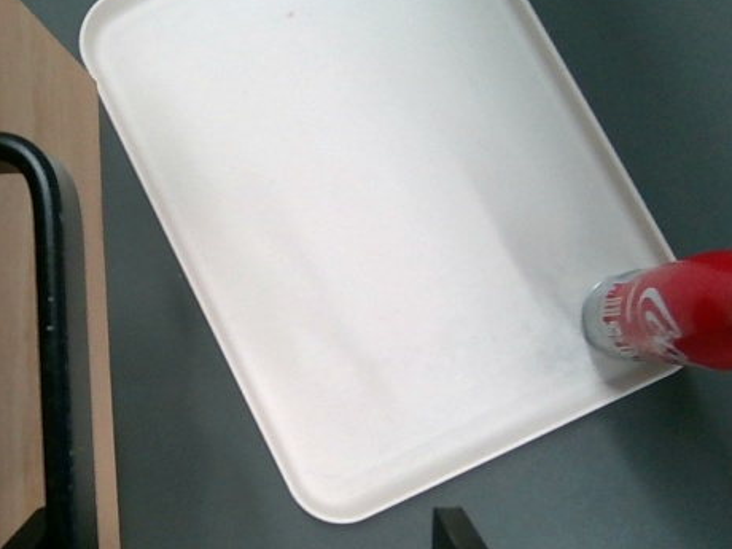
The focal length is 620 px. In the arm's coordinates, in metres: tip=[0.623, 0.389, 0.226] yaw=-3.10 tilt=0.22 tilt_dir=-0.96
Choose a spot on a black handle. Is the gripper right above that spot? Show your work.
Black handle: pixel (54, 387)
Where the gripper would land: (318, 410)
Offset right in the picture: about -0.036 m
Offset up in the picture: about 0.035 m
Picture right, in the arm's axes = (cos(yaw), sin(yaw)) = (cos(-3.10), sin(-3.10)) = (-0.999, -0.042)
Picture up, in the arm's axes = (-sin(yaw), cos(yaw)) = (0.042, -0.999)
Move = offset right * picture right + offset up * picture up = -0.036 * (-0.999, -0.042) + 0.035 * (0.042, -0.999) = (0.037, -0.033) m
Goal = tip + move = (0.623, 0.389) + (0.037, -0.033) = (0.660, 0.356) m
Length of the move = sqrt(0.037^2 + (-0.033)^2) = 0.050 m
Lined up (within 0.02 m)? 0.050 >= 0.02, so no
